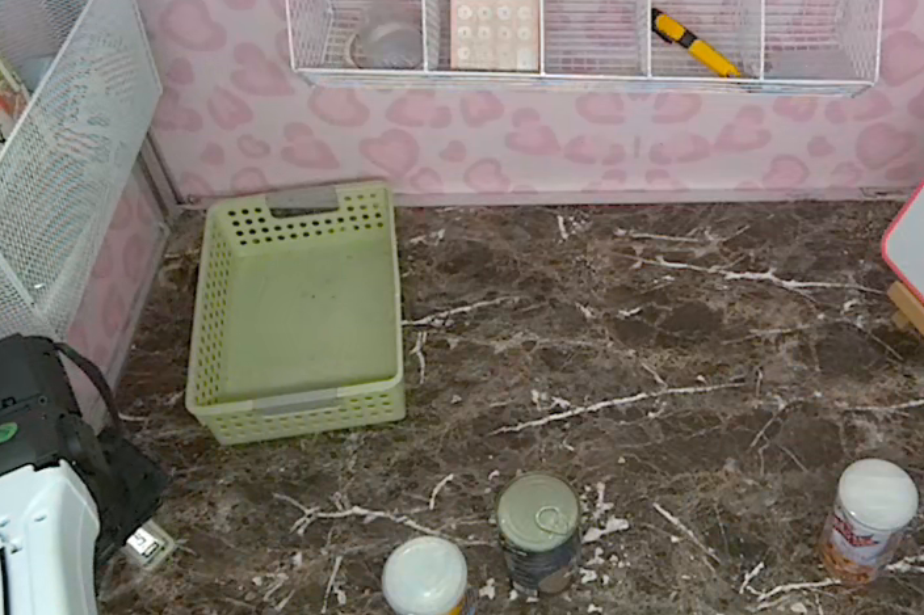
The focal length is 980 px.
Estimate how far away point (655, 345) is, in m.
1.092
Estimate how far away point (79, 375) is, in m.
0.697
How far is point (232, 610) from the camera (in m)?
0.907
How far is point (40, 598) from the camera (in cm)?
47.3
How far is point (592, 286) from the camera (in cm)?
115.1
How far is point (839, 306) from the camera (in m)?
1.126
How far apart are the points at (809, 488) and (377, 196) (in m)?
0.586
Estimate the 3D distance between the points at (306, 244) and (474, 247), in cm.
20.0
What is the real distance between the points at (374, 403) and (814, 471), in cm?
44.9
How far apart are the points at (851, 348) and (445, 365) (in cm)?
44.9
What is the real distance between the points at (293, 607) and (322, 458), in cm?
15.5
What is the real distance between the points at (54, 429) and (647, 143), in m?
0.796
